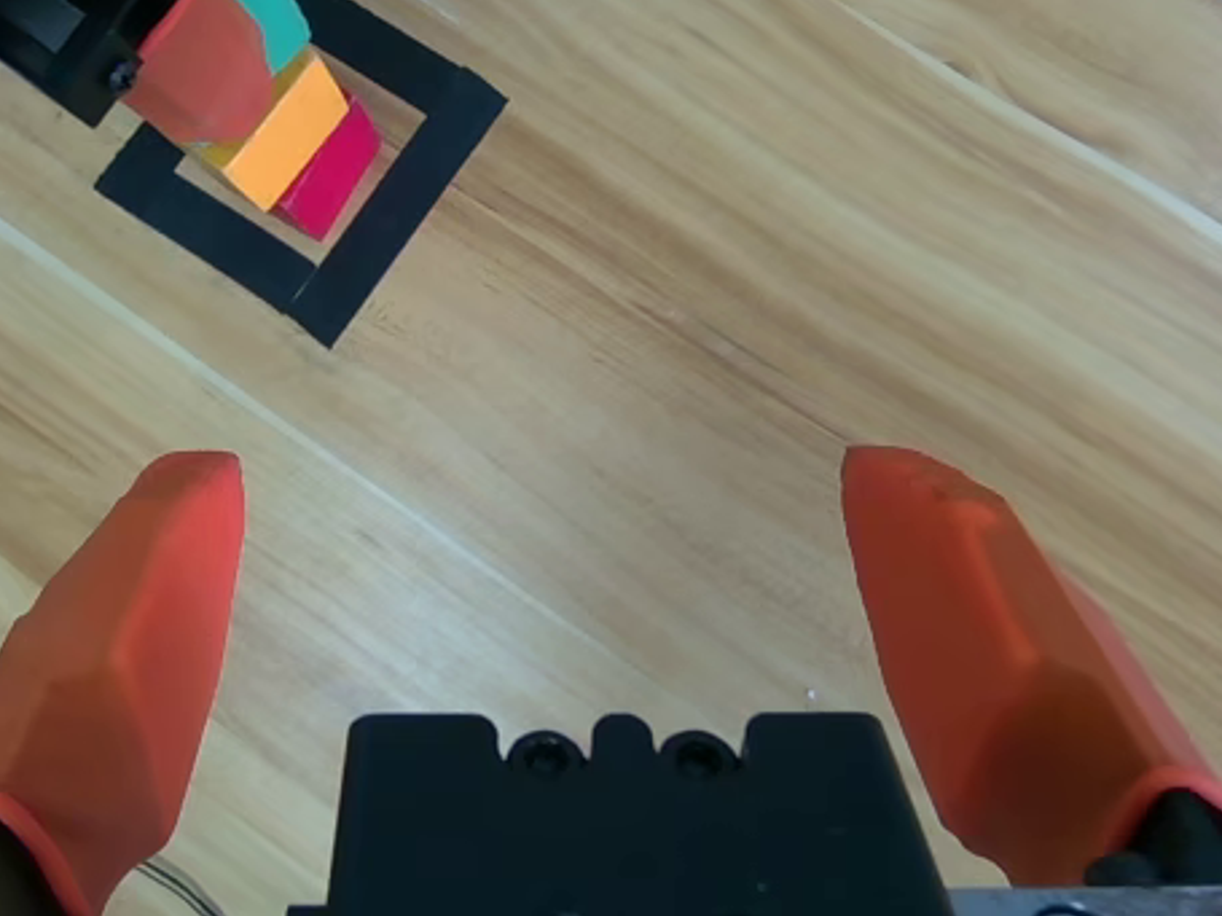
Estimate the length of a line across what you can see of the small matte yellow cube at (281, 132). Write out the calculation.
Actual size: about 4.1 cm
Endpoints: (232, 182), (335, 79)
Size in the image = sqrt((335 - 232)^2 + (182 - 79)^2) = 146 px
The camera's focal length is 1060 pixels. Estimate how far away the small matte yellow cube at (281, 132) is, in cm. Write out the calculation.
Distance = focal length * actual size / size in the image = 1060 * 4.1 / 146 = 29.8 cm
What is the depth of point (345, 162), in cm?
33.0
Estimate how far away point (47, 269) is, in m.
0.36
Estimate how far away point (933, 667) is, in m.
0.12
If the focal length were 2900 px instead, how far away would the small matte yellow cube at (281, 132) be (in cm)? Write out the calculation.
Distance = focal length * actual size / size in the image = 2900 * 4.1 / 146 = 81.4 cm
